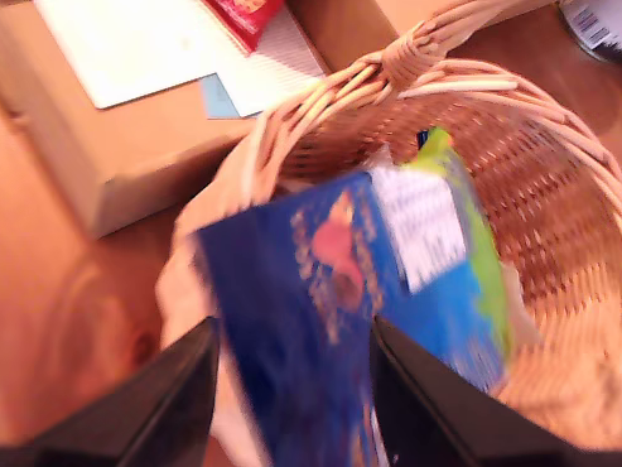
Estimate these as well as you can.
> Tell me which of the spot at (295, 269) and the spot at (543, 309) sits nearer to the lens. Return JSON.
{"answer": "spot at (295, 269)"}
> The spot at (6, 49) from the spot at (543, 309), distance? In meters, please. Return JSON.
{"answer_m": 0.298}
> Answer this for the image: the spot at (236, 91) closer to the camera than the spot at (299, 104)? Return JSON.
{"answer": false}
